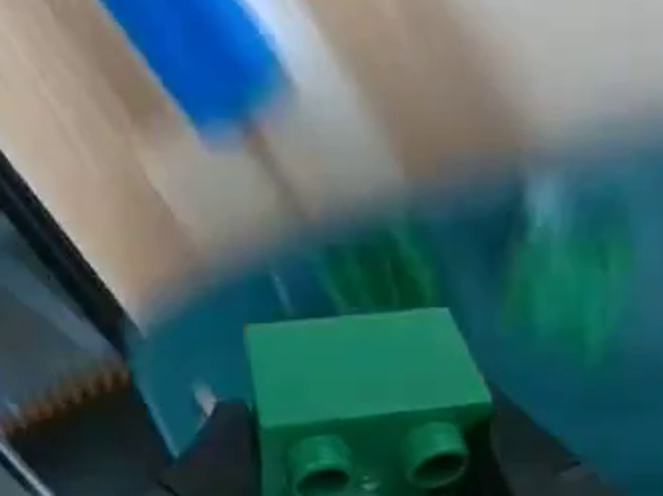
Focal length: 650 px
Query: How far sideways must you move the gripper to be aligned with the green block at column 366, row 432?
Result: right 5 millimeters
